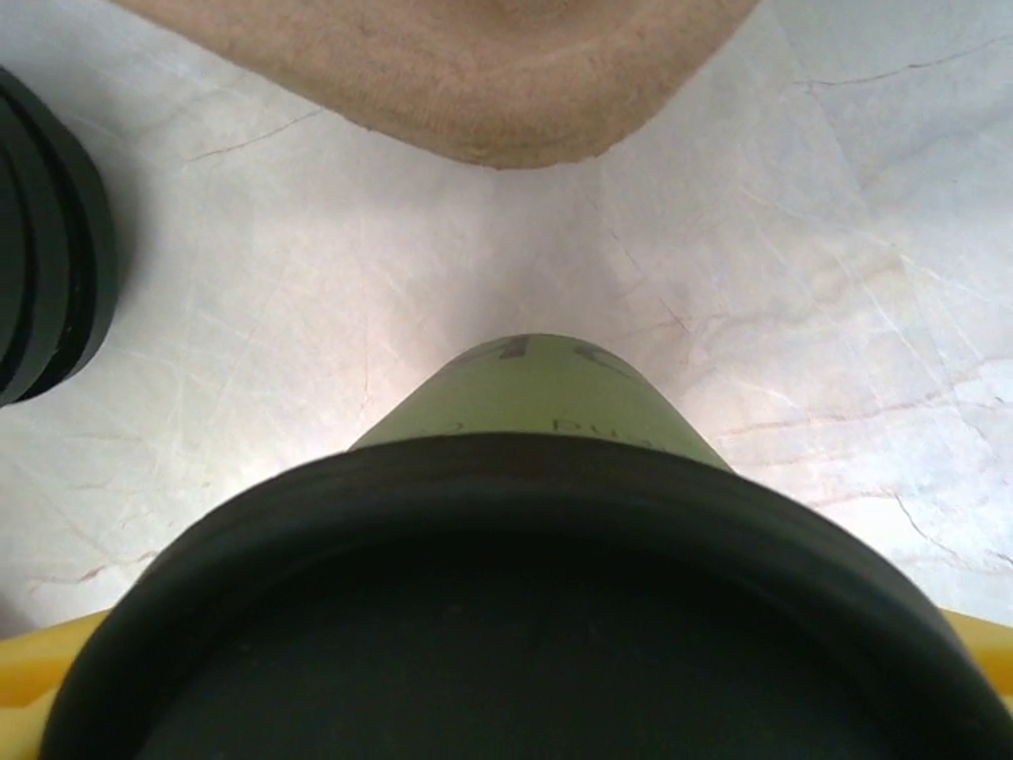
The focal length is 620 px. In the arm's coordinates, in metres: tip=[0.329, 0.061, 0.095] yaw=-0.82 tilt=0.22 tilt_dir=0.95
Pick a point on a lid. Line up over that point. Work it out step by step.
Lid: pixel (523, 635)
Going straight down, the gripper lands at: (520, 432)
Gap right in the image ≈ 0.003 m
Gap up in the image ≈ 0.024 m (as if seen from straight overhead; perspective puts the point's pixel below the landing spot)
Image right, in the arm's axes = (cos(yaw), sin(yaw)) = (cos(-0.82), sin(-0.82)) = (0.682, -0.731)
Image up, in the arm's axes = (-sin(yaw), cos(yaw)) = (0.731, 0.682)
Move = gap right × image right + gap up × image up = 0.003 × (0.682, -0.731) + 0.024 × (0.731, 0.682) = (0.020, 0.014) m
Target = tip + move = (0.329, 0.061) + (0.020, 0.014) = (0.349, 0.075) m
Distance to move = √(0.020² + 0.014²) = 0.024 m
Already lined up (within 0.02 m)? 0.024 ≥ 0.02, so no
